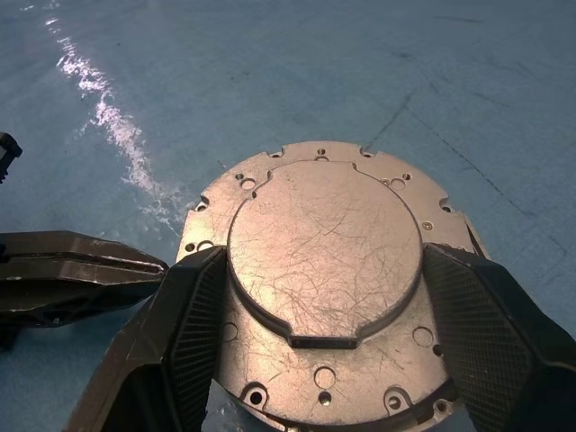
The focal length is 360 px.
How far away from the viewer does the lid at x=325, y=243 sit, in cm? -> Maybe 10.0 cm.
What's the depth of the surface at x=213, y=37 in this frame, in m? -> Maybe 0.298 m.
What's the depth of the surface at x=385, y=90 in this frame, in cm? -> Estimated at 22.4 cm.
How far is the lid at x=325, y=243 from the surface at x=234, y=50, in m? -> Looks like 0.232 m.
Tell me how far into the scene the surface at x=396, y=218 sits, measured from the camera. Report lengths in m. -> 0.104 m.
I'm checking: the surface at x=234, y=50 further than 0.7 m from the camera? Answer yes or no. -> no
